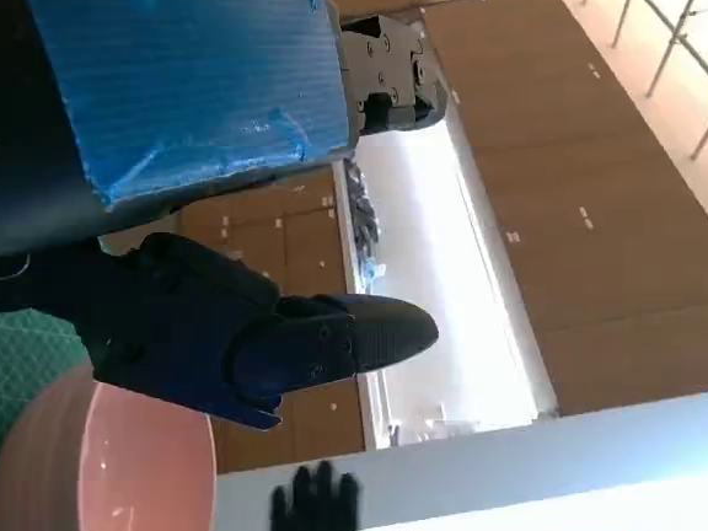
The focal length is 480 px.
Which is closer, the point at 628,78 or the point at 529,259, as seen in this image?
the point at 529,259

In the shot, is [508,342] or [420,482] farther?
[508,342]

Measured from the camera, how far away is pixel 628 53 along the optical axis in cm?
316.8

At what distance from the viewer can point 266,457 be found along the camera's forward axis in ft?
5.676

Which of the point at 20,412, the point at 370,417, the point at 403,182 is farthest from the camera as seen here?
the point at 403,182

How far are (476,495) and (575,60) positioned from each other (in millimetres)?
2694

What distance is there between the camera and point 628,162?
2.311m

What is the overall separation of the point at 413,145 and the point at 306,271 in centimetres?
121.4

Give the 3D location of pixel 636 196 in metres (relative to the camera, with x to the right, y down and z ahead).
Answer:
(1.310, -0.322, 2.196)

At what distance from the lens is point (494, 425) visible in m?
2.002

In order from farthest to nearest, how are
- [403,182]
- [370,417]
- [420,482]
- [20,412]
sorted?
[403,182]
[370,417]
[420,482]
[20,412]

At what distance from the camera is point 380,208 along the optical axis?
107.15 inches

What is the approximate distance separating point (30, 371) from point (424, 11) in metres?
3.538

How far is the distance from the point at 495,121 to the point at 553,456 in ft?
6.661

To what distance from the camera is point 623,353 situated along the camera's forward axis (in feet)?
5.902

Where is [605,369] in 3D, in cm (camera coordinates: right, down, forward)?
(94.3, 39.0, 177.5)

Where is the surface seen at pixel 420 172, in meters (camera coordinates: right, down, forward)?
(0.392, -0.541, 2.817)

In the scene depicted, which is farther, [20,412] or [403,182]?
[403,182]

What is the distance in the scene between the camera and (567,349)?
1844 mm

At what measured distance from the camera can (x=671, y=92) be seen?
9.595 ft

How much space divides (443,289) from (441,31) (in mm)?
1834

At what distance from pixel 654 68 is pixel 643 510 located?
302.6 centimetres

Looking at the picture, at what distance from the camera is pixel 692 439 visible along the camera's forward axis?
990 mm
